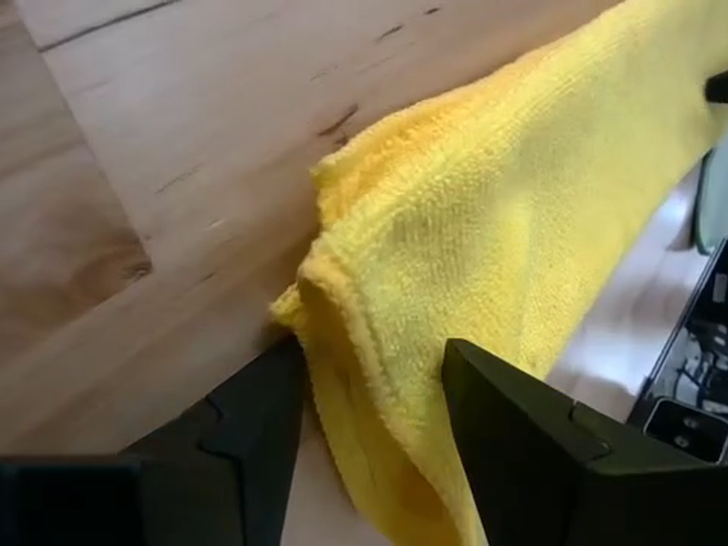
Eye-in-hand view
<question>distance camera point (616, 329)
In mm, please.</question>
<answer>The camera is 264 mm from point (616, 329).</answer>
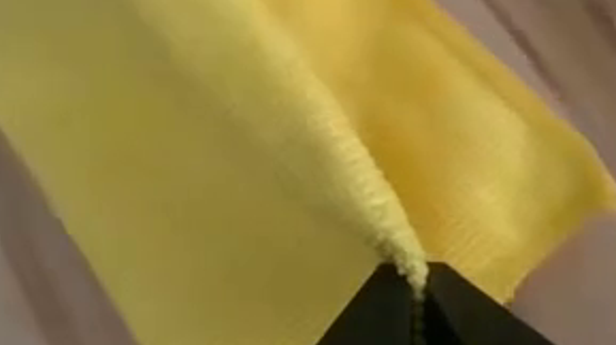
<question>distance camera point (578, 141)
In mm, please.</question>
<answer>The camera is 150 mm from point (578, 141).</answer>
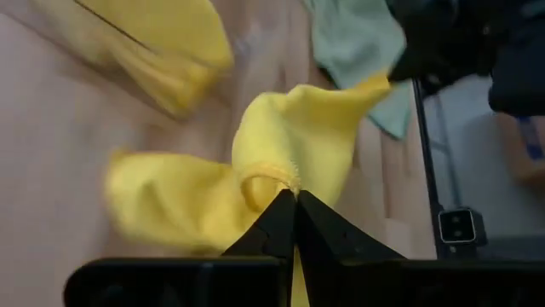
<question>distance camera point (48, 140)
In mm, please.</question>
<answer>The camera is 211 mm from point (48, 140).</answer>
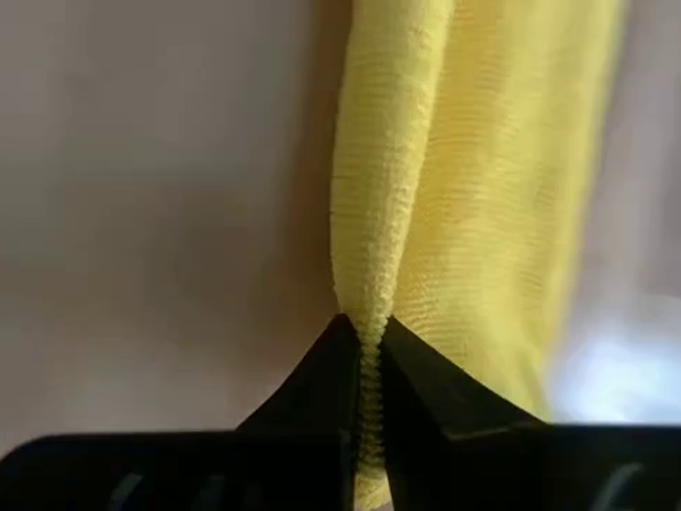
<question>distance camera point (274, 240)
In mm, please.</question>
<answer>The camera is 124 mm from point (274, 240).</answer>
